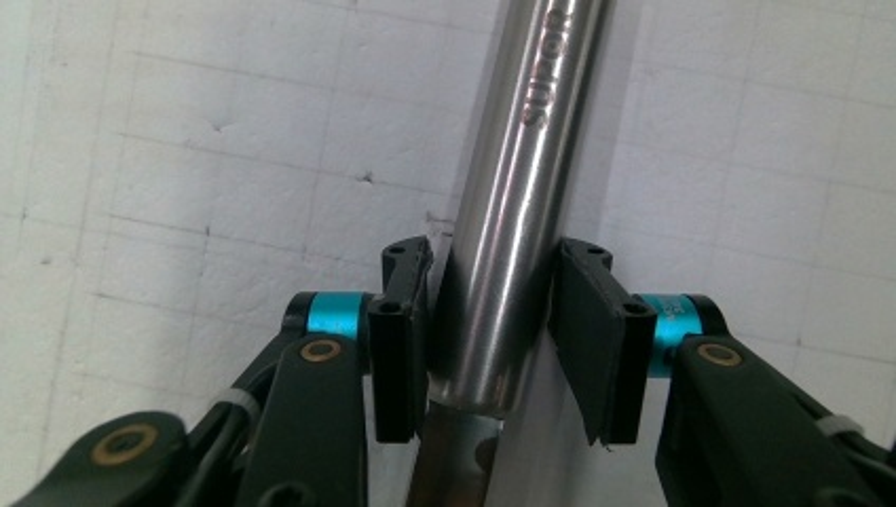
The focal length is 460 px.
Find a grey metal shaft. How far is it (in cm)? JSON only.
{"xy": [493, 294], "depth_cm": 8.4}
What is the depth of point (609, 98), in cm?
10.8
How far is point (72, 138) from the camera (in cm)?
10.9
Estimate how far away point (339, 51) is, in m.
0.108
